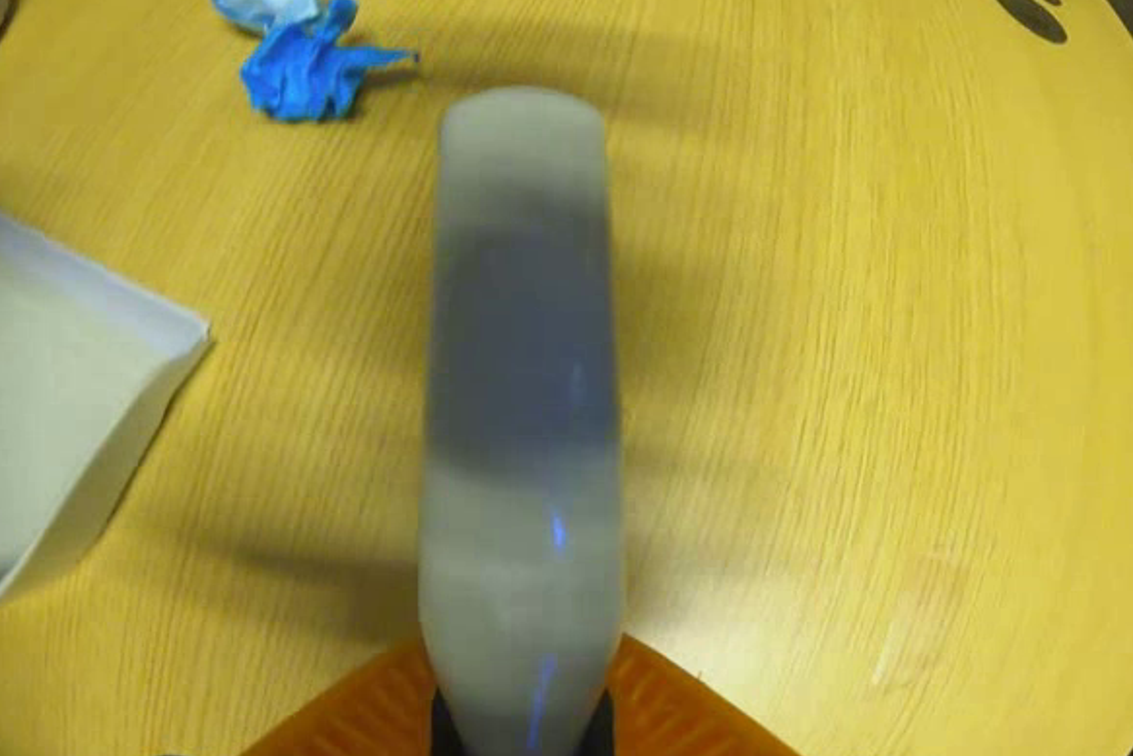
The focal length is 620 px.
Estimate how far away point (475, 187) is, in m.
0.116
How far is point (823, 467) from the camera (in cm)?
17.9
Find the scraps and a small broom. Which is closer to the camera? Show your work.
Scraps: pixel (298, 47), depth ≈ 18.3 cm
Small broom: pixel (521, 397), depth ≈ 10.5 cm
Depths: 10.5 < 18.3
Closer: small broom
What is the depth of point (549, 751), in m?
0.093
